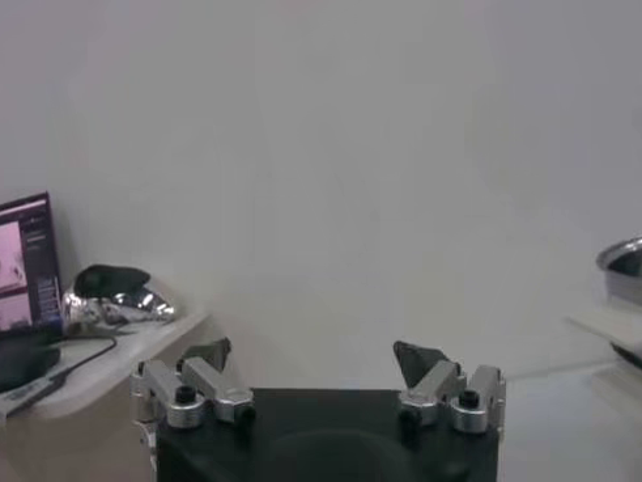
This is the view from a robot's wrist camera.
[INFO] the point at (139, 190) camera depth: 73.1 cm
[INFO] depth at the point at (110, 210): 74.1 cm
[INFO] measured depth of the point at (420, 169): 67.4 cm
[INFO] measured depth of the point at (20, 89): 74.0 cm
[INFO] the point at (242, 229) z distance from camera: 71.7 cm
